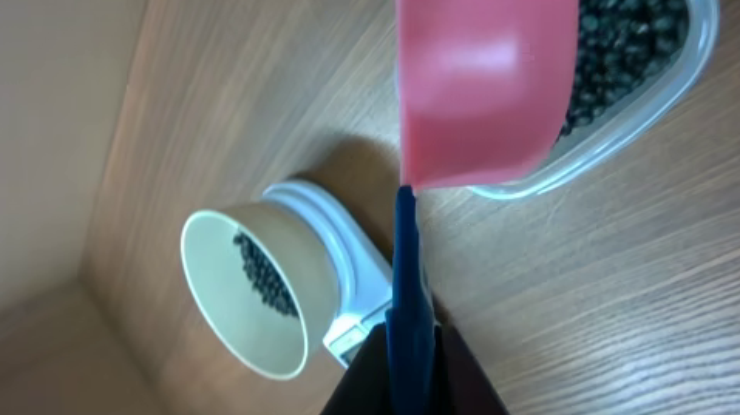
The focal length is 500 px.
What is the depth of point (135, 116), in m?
0.651
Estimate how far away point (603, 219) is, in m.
0.333
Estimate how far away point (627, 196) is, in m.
0.318
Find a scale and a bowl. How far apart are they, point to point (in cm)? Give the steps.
Scale: at (363, 270), depth ≈ 45.4 cm
Bowl: at (274, 341), depth ≈ 49.2 cm
Difference across the image ≈ 12.2 cm
Depth difference = 49.2 - 45.4 = 3.8 cm
Distance = sqrt(difference across the image^2 + depth difference^2) = sqrt(12.2^2 + 3.8^2) = 12.8 cm
